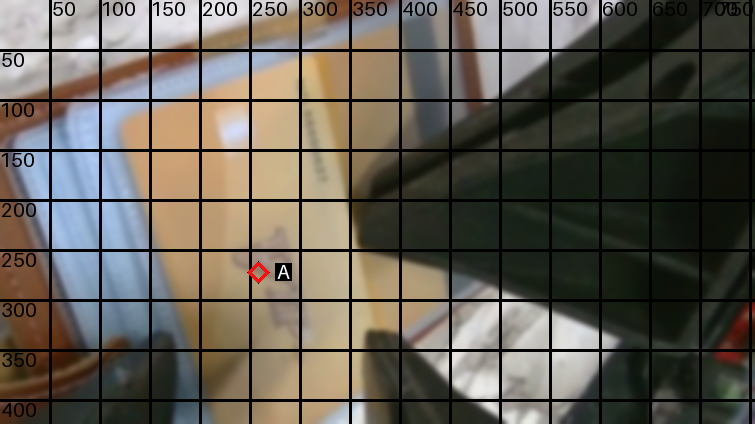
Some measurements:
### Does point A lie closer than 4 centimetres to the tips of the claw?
yes

